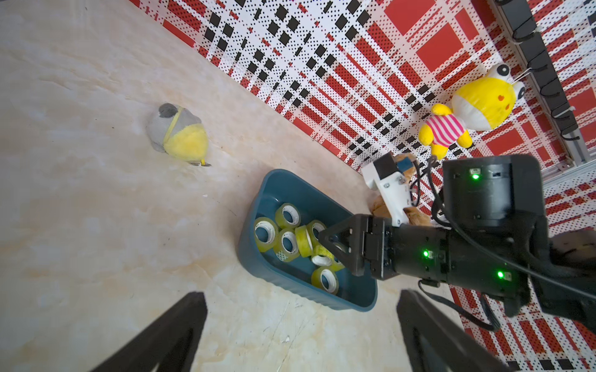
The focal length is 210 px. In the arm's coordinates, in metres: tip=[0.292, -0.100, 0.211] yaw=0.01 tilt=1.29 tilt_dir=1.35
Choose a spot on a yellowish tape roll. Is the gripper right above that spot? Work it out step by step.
Yellowish tape roll: pixel (264, 222)
Where the gripper would land: (178, 349)
Gap right in the image ≈ 0.068 m
Gap up in the image ≈ 0.157 m
Image right, in the arm's axes = (cos(yaw), sin(yaw)) = (cos(0.01), sin(0.01)) = (1.000, 0.010)
Image up, in the arm's axes = (-sin(yaw), cos(yaw)) = (-0.010, 1.000)
Move = gap right × image right + gap up × image up = 0.068 × (1.000, 0.010) + 0.157 × (-0.010, 1.000) = (0.066, 0.158) m
New position = tip + move = (0.292, -0.100) + (0.066, 0.158) = (0.358, 0.058) m
Distance to move = √(0.066² + 0.158²) = 0.171 m
Lined up (within 0.02 m)? 0.171 ≥ 0.02, so no
